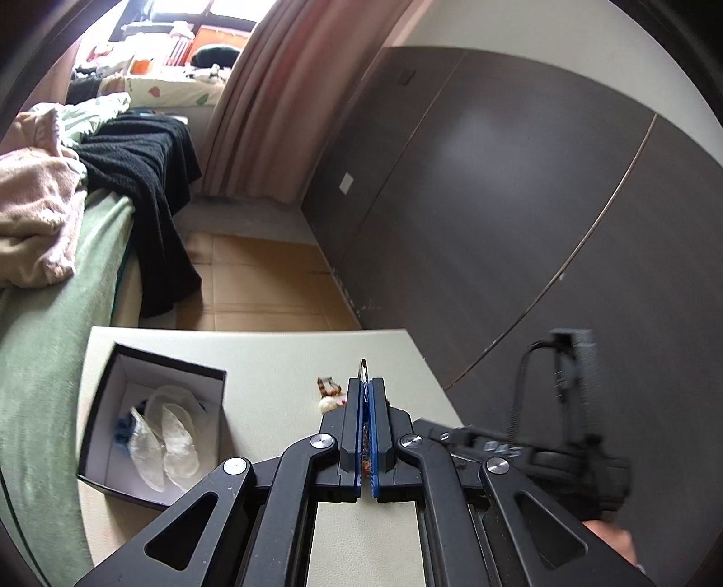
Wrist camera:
Tell me: the spot at pixel x=451, y=361 or the spot at pixel x=368, y=165, which is nearer the camera?

The spot at pixel x=451, y=361.

From the camera, how far is the spot at pixel x=388, y=228? Give it in millimetres.

Roughly 1004 millimeters.

Would the spot at pixel x=378, y=206 be farther from the viewpoint than the spot at pixel x=518, y=493? (yes/no)

Yes.

Now determine: the spot at pixel x=293, y=170 or the spot at pixel x=141, y=212, which is farther from the camera?

The spot at pixel x=293, y=170.

